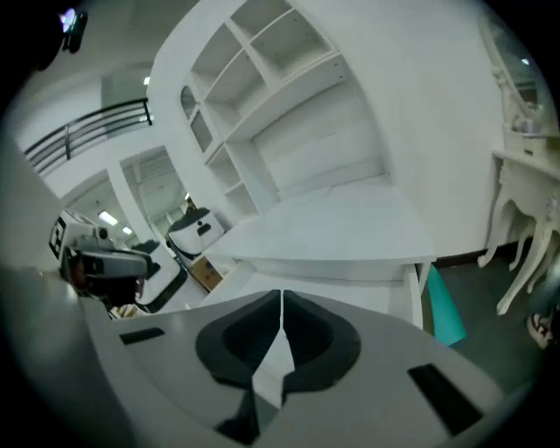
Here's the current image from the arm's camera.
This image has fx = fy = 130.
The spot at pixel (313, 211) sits 20.3 in from the camera.
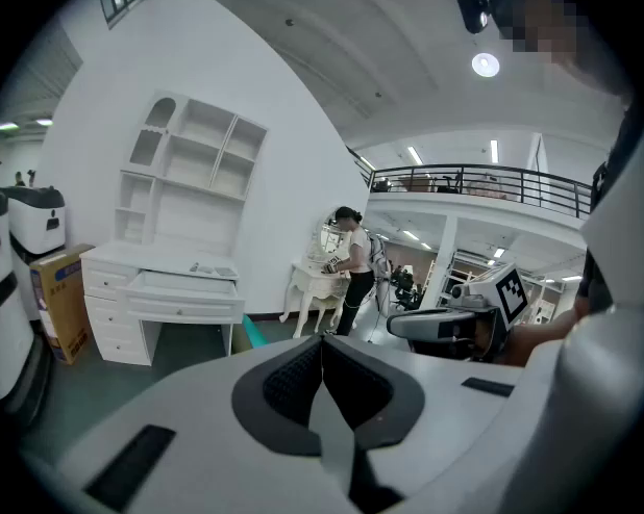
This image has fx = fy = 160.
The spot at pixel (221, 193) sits 39.7 in from the camera.
